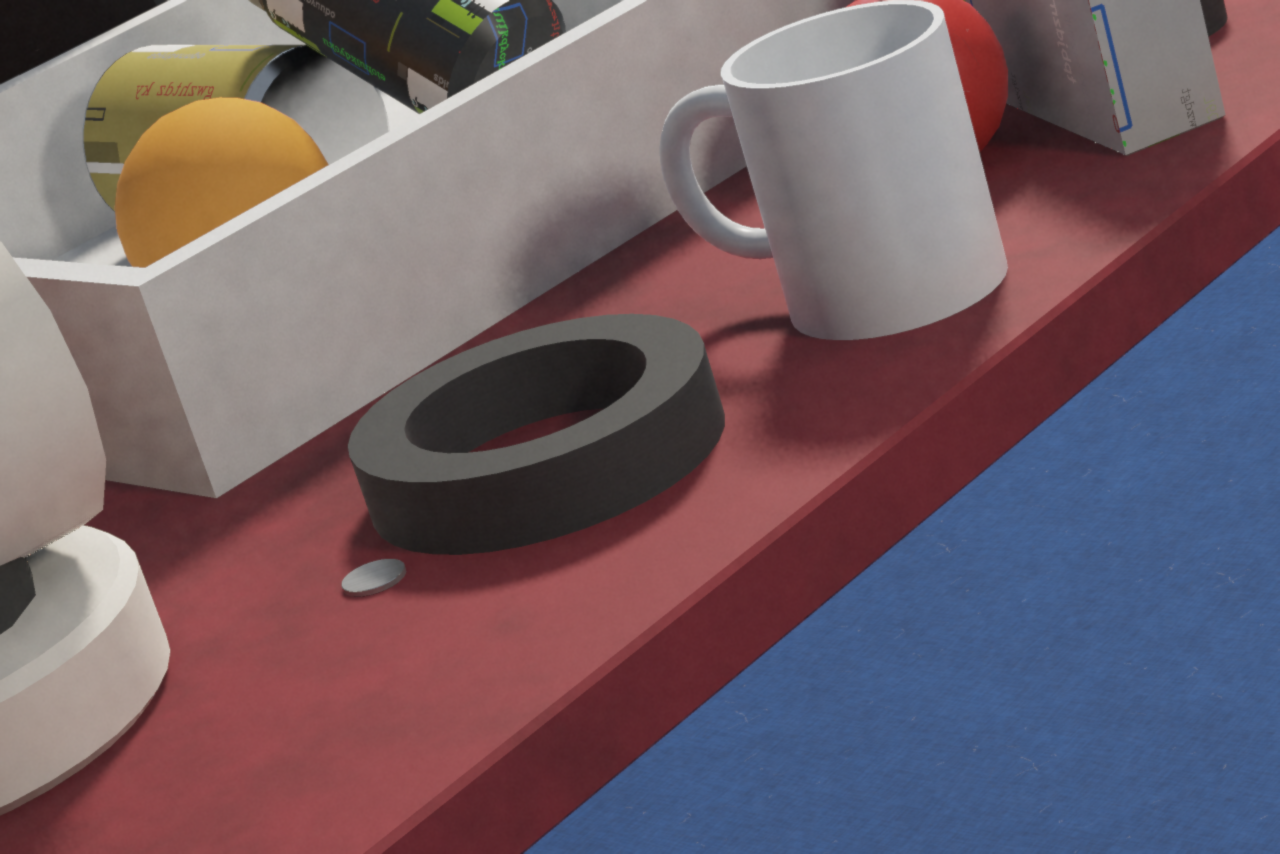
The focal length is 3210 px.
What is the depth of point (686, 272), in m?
1.09
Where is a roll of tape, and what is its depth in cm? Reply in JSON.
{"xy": [548, 468], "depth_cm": 91.3}
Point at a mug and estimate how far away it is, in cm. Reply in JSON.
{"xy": [851, 170], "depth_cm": 97.0}
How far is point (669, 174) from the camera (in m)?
1.04
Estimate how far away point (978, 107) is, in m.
1.08
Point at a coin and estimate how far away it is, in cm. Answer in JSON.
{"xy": [373, 577], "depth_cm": 92.7}
